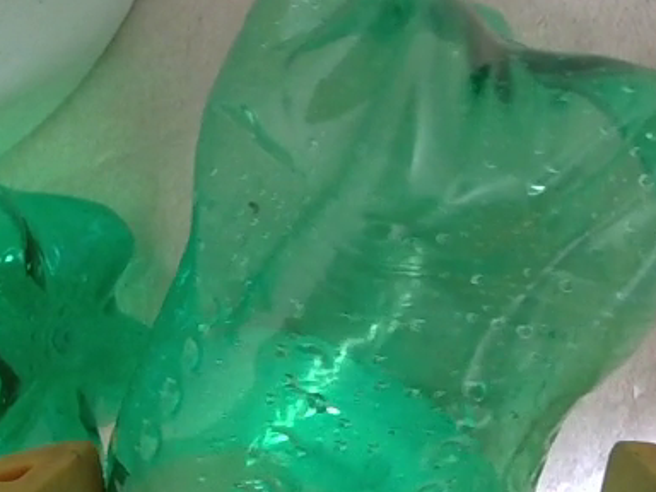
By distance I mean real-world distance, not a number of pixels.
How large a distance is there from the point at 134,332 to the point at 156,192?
29 mm

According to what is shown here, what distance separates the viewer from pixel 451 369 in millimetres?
78

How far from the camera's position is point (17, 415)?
11.0cm

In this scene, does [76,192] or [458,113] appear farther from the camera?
[76,192]

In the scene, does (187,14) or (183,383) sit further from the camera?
(187,14)

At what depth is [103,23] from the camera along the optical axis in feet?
0.412

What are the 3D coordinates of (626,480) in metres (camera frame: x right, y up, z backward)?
(0.038, -0.030, -0.086)

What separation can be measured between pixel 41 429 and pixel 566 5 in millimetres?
111

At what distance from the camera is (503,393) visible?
7.8 centimetres

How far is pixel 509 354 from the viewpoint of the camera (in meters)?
0.078

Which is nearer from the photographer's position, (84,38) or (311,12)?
(311,12)

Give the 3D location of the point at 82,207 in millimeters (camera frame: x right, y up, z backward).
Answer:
(-46, 7, -127)

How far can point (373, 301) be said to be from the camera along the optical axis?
0.078 meters

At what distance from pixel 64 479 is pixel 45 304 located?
3.8 centimetres

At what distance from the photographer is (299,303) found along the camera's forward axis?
0.263ft

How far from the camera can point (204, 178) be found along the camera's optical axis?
0.289ft

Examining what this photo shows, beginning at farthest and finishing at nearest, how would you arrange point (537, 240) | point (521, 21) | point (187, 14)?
1. point (187, 14)
2. point (521, 21)
3. point (537, 240)

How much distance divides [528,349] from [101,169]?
0.102 m

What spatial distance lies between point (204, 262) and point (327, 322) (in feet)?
0.061

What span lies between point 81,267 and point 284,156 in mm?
57

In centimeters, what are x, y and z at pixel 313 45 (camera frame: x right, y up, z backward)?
(-0.2, 2.5, -8.3)

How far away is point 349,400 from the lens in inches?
3.13

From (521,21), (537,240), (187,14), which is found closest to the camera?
(537,240)
